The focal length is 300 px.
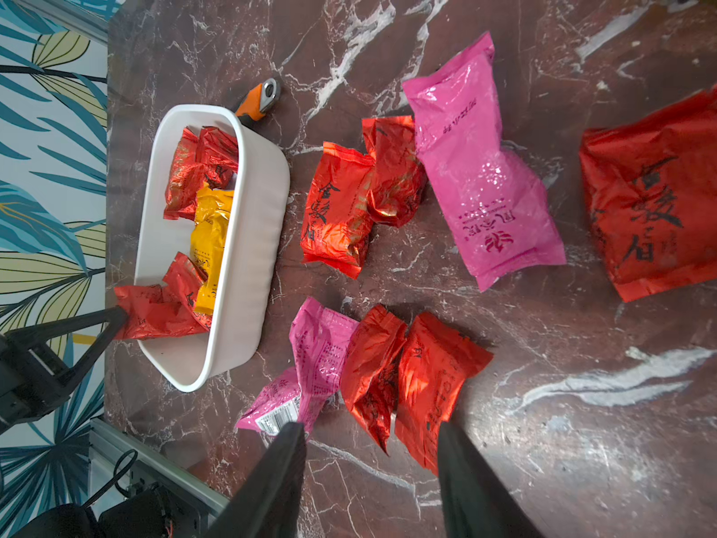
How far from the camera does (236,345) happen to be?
290 millimetres

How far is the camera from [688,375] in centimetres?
14.5

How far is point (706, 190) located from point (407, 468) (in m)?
0.23

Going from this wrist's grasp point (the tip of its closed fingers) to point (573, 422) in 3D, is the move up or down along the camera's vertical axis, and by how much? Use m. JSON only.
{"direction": "down", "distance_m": 0.033}

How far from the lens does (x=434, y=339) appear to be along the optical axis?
7.88 inches

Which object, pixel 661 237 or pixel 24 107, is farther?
pixel 24 107

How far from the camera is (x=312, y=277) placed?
0.29 m

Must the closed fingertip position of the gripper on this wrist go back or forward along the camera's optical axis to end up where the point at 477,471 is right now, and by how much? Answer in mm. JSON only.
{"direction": "back", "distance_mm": 25}

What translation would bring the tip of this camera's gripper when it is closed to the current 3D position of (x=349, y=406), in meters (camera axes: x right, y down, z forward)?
(-0.010, 0.035, 0.105)

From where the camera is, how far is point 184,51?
16.72 inches

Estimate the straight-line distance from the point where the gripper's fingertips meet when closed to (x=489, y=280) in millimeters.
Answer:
127

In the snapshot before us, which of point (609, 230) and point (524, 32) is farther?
point (524, 32)

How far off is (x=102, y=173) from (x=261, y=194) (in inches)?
23.21

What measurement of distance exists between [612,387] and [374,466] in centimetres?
17.7

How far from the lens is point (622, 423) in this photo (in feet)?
0.52

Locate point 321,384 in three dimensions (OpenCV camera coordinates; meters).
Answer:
(-0.029, 0.085, 0.240)

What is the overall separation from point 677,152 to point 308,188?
25.0 cm

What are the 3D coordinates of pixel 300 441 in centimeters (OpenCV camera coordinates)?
(-1.7, 4.8, 9.2)

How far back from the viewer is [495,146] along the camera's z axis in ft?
0.49

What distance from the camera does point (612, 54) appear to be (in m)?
0.16

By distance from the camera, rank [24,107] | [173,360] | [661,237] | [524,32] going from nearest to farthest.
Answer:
1. [661,237]
2. [524,32]
3. [173,360]
4. [24,107]

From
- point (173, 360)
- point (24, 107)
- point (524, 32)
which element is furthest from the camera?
point (24, 107)

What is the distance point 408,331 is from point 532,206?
119 mm

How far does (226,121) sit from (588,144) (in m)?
0.27

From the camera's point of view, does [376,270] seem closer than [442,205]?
No

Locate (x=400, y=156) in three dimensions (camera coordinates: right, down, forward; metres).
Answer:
(0.029, -0.071, 0.202)

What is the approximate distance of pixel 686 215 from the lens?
0.12 m
